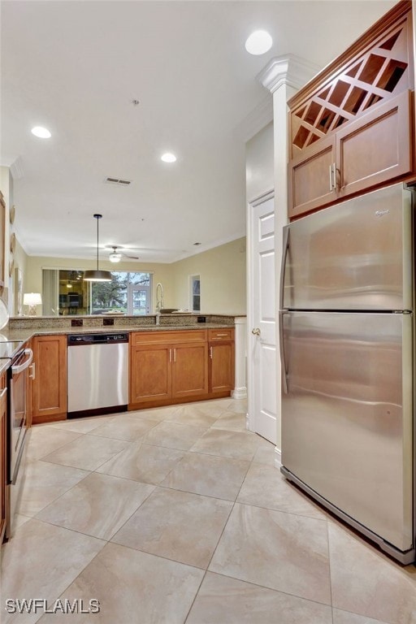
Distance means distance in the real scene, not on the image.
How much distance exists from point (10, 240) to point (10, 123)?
1.31 metres

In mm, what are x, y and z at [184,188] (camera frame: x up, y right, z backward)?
(1675, -326, -4324)

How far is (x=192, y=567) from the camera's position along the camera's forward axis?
54.3 inches

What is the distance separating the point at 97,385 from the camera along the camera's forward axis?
11.0ft

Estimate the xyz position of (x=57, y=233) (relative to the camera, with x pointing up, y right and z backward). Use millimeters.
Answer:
(1647, -3166, -6676)

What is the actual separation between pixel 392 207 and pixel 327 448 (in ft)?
4.12

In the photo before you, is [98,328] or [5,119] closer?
[5,119]

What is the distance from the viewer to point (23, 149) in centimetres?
317

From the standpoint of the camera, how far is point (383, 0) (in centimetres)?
172

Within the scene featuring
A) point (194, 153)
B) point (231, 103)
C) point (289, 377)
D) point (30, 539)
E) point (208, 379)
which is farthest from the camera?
point (208, 379)

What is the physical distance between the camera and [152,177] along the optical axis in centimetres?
395

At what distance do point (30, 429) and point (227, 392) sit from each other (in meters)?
2.23

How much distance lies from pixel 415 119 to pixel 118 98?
2079 mm

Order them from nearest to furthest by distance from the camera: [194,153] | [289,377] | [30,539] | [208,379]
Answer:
1. [30,539]
2. [289,377]
3. [194,153]
4. [208,379]

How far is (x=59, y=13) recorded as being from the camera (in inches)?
68.9

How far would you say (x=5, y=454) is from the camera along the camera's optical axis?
156 centimetres

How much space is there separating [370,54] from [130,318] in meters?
3.49

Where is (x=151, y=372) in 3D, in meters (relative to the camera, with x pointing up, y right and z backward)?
(-0.69, -0.64, -3.61)

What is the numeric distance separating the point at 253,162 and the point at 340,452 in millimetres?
2443

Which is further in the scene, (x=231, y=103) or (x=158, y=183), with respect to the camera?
(x=158, y=183)

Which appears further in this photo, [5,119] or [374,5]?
[5,119]

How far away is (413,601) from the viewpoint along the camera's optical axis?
122 cm

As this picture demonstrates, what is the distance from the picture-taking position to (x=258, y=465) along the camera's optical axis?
2.28 m
